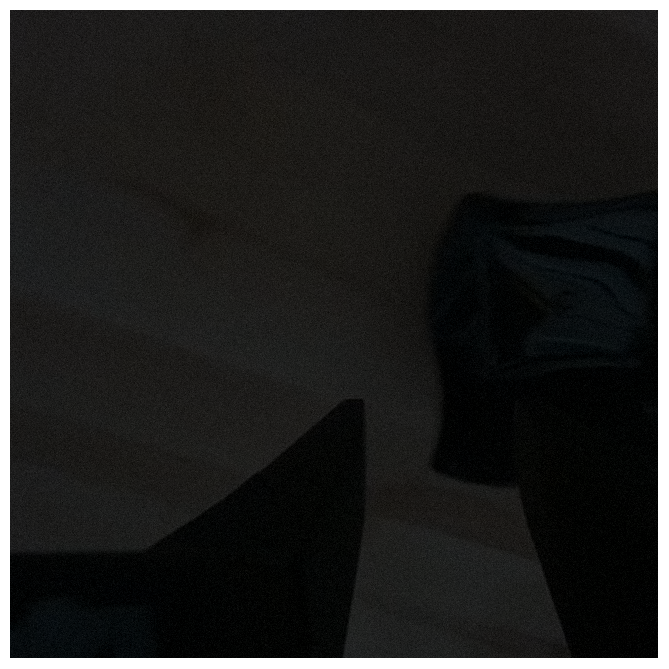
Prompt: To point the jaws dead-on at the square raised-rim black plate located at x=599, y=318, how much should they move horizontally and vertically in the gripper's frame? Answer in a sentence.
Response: Lining the jaws up with the square raised-rim black plate located at x=599, y=318 requires a translation of 47 millimeters right and 0 millimeters up.

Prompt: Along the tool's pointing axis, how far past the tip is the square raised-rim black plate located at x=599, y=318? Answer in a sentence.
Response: Depth-wise, along the approach, the square raised-rim black plate located at x=599, y=318 lies in front of the fingers by 62 millimeters.

